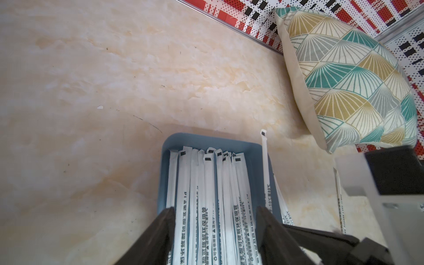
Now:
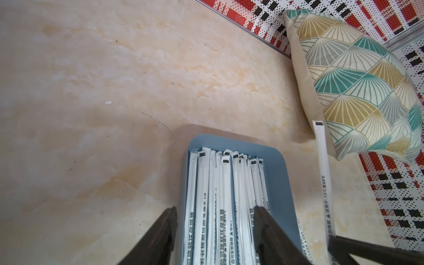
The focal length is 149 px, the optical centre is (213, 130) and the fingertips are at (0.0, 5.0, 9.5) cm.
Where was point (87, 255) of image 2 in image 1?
[82, 251]
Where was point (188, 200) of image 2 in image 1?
[168, 199]
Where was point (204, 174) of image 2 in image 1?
[185, 173]
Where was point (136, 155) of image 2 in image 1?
[127, 156]
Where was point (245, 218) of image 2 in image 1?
[229, 215]
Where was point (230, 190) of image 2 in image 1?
[213, 188]
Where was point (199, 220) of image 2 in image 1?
[179, 219]
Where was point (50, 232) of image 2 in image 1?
[46, 231]
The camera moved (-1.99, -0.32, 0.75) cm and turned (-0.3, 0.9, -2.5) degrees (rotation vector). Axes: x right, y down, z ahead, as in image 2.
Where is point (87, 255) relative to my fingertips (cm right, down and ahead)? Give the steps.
Same point in image 1: (82, 251)
Lens distortion: small
Corrected for the turn = (82, 251) rotated by (0.3, -0.9, 2.5) degrees = (73, 246)
Disparity in x = 73 − 87 = -14 px
Pixels from centre = 73 − 213 = -140 px
Depth = (focal length × move right − pixels from centre × move ahead) / disparity = (149 × (-1.99) − (-140) × 0.75) / (-14) = (-296.51 − (-105)) / (-14) = -191.51 / (-14) = 13.7 cm
Right of the camera ≈ -11.6 cm
Down from the camera ≈ 10.7 cm
From the fingertips = (right, down, depth) − fingertips = (-11.6, 10.7, 13.7) − (0.0, 5.0, 9.5) = (-11.6, 5.7, 4.2) cm
Between the fingers? no
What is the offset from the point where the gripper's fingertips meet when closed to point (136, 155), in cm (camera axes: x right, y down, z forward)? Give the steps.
Same point in image 1: (127, 156)
Lens distortion: small
Corrected for the turn = (127, 156) rotated by (0.3, -0.9, 2.5) degrees = (123, 152)
Disparity in x = 123 − 136 = -13 px
Pixels from centre = 123 − 213 = -90 px
Depth = (focal length × move right − pixels from centre × move ahead) / disparity = (149 × (-1.99) − (-90) × 0.75) / (-13) = (-296.51 − (-67.5)) / (-13) = -229.01 / (-13) = 17.6 cm
Right of the camera ≈ -9.1 cm
Down from the camera ≈ 2.8 cm
From the fingertips = (right, down, depth) − fingertips = (-9.1, 2.8, 17.6) − (0.0, 5.0, 9.5) = (-9.1, -2.2, 8.1) cm
Between the fingers? no
